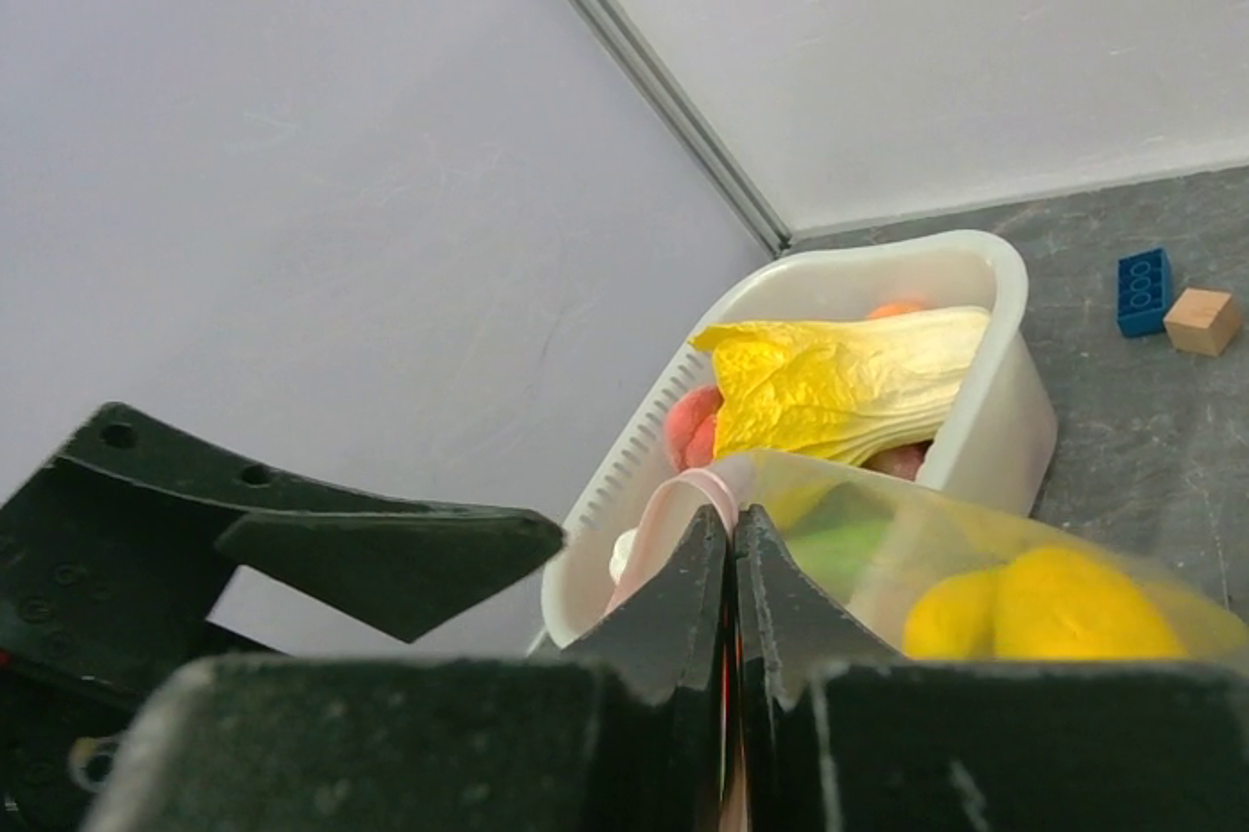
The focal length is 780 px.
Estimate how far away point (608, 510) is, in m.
0.569
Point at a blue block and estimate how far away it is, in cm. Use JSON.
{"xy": [1147, 294], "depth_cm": 53.5}
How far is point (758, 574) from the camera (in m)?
0.105
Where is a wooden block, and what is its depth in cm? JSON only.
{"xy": [1205, 312], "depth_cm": 48.9}
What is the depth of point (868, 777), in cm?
3.1
